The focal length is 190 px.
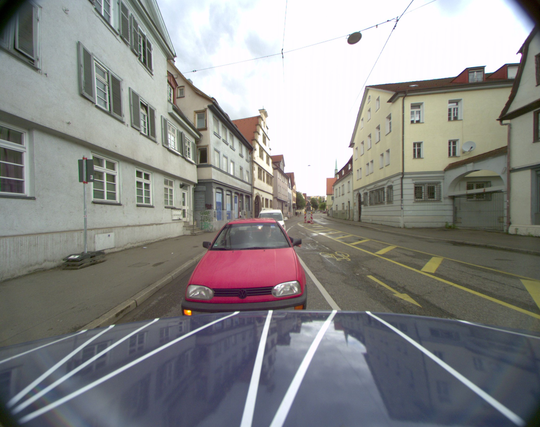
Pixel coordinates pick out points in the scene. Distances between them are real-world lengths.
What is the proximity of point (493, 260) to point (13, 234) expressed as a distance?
13.4 meters

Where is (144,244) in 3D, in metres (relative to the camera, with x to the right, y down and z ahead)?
(-5.60, 1.28, 8.39)

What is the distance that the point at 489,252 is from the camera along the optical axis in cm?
762

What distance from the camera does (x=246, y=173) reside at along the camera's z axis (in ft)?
73.1

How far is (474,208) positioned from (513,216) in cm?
521

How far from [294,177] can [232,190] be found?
45724mm

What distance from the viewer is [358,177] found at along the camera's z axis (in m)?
25.4

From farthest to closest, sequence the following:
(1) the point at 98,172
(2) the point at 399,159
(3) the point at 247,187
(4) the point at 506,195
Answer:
(3) the point at 247,187 → (2) the point at 399,159 → (4) the point at 506,195 → (1) the point at 98,172

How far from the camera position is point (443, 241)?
1012 centimetres

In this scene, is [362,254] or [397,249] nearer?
[362,254]

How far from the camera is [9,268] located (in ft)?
13.5

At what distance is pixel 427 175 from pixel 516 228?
6.39 metres

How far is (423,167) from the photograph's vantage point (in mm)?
15136

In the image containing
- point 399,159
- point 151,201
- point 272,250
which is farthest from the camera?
point 399,159

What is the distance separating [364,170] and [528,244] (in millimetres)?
16106

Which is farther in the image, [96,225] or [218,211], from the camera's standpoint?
[218,211]

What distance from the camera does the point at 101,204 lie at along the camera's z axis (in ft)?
21.5

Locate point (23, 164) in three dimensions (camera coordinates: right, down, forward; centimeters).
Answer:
(-589, -121, 451)

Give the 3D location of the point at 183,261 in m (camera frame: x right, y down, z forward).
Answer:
(-2.94, 1.52, 6.33)

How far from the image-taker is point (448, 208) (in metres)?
14.9

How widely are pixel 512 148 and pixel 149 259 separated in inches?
734

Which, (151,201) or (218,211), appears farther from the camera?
(218,211)

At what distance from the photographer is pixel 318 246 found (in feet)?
29.1
